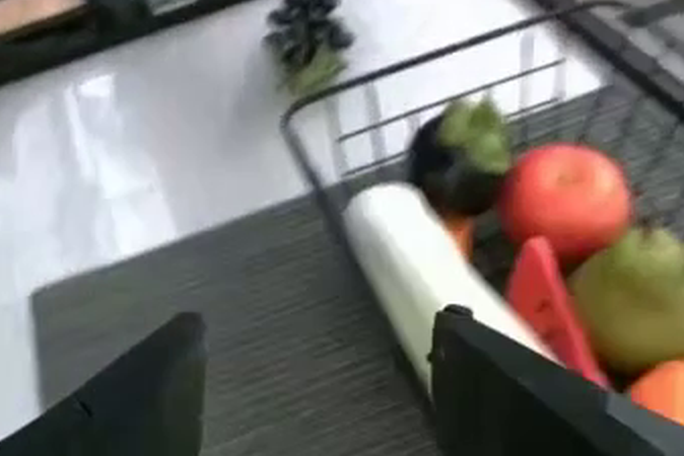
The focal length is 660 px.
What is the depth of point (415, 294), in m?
0.328
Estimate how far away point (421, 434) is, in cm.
37.5
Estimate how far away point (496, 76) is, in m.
0.556
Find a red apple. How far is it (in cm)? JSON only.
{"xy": [565, 195], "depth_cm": 38.2}
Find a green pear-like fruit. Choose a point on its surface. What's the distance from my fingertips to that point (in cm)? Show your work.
Where the fingertips would meet: at (328, 343), depth ≈ 10.9 cm
Green pear-like fruit: at (650, 288), depth ≈ 32.0 cm
Ahead = object depth − fingertip depth = 32.0 − 10.9 = 21.1 cm
Right of the fingertips ≈ 17.9 cm
Down from the fingertips ≈ 0.9 cm
Total distance = √(ahead² + right² + down²) = √(21.1² + 17.9² + 0.9²) = 27.7 cm
